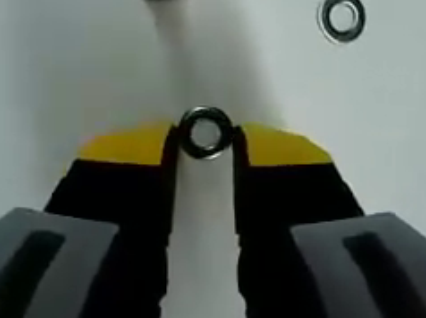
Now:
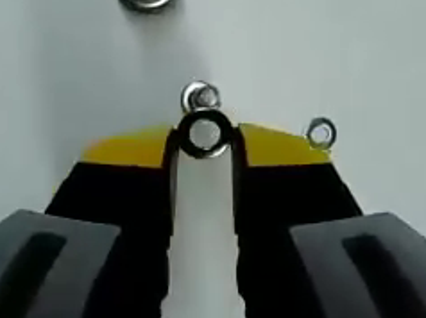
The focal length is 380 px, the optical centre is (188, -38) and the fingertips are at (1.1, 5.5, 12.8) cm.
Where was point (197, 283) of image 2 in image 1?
[198, 280]
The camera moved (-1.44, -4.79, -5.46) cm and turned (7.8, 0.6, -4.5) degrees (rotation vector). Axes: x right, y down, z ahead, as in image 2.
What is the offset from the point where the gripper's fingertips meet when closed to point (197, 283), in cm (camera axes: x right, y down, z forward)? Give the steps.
Match in image 1: (198, 280)
Lens distortion: too large to triangulate
Depth by eye ≈ 14.6 cm
Right of the camera ≈ 0.5 cm
Down from the camera ≈ 16.9 cm
From the fingertips = (right, down, depth) - fingertips = (0.5, 16.9, 14.6) - (1.1, 5.5, 12.8) = (-0.6, 11.4, 1.8) cm
If I closed now, would that point be between the fingertips? no
